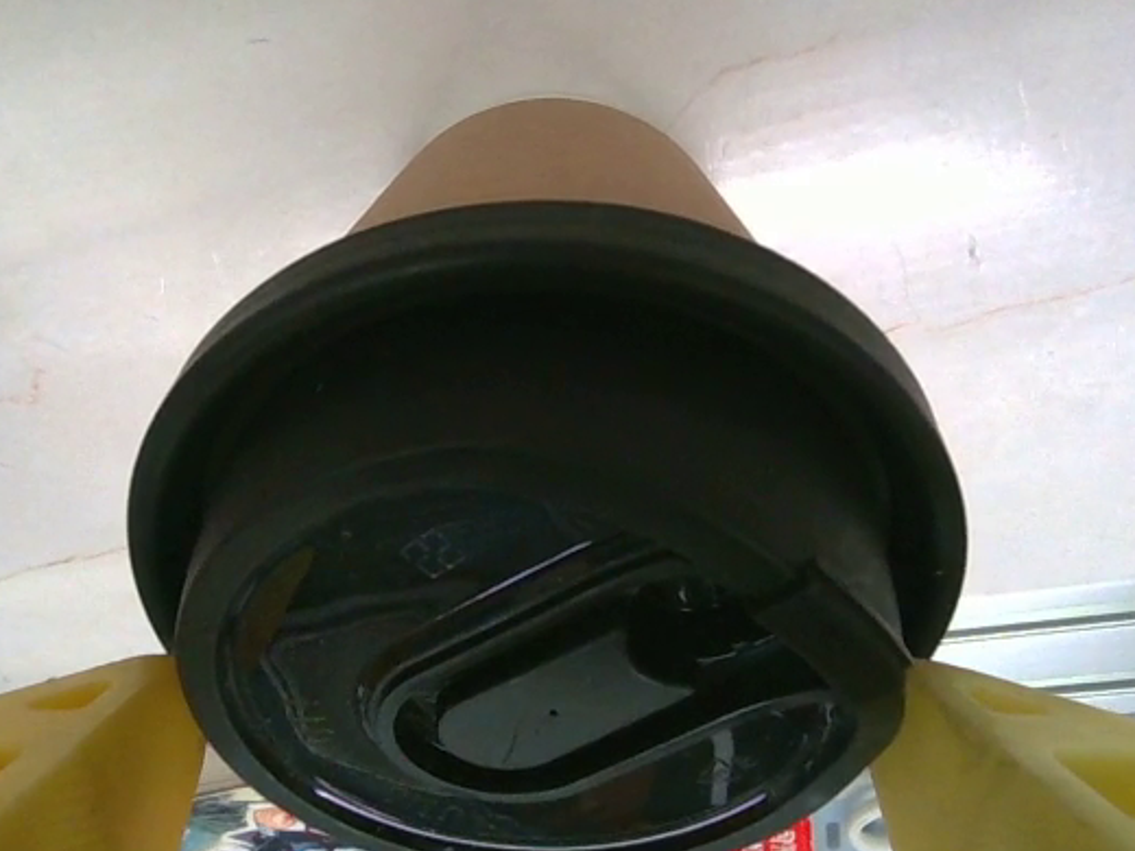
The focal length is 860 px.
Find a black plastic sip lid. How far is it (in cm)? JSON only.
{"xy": [546, 513], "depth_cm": 7.3}
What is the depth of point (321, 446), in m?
0.073
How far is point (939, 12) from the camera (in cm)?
14.3
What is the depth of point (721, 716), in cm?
8.4
